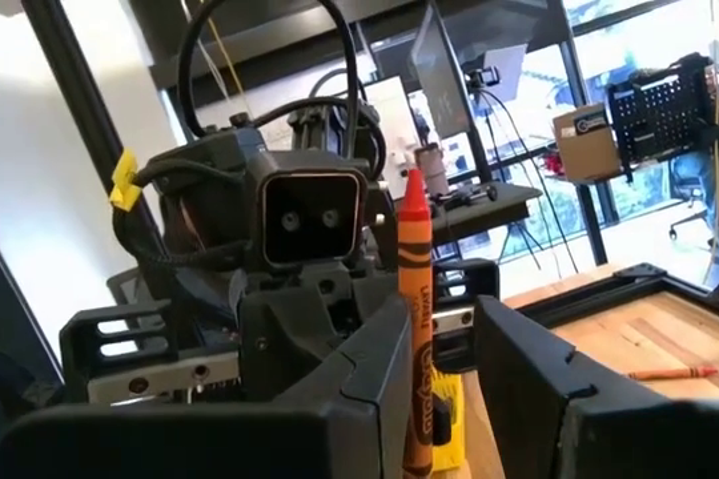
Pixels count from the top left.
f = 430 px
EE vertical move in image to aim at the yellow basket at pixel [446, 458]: down
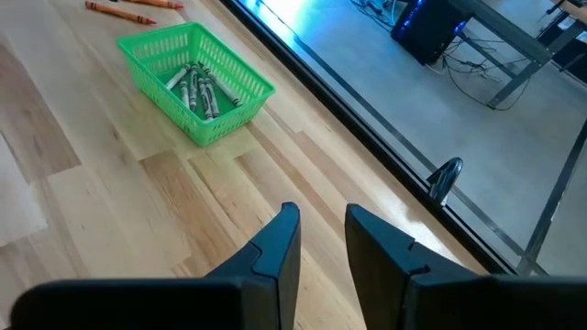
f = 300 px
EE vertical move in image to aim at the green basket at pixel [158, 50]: up
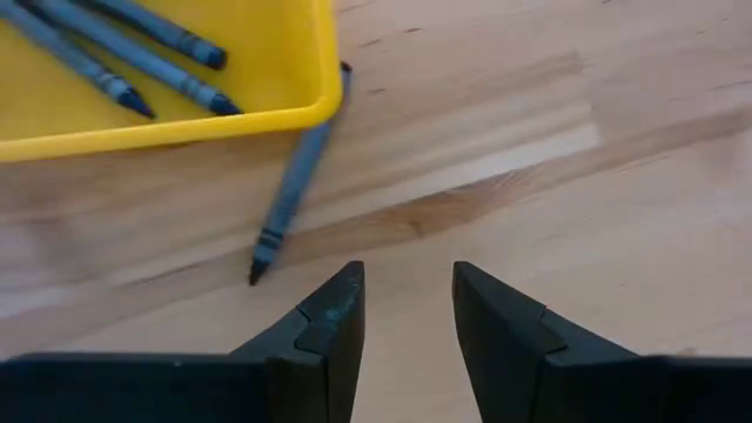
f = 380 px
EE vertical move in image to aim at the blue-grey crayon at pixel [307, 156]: up
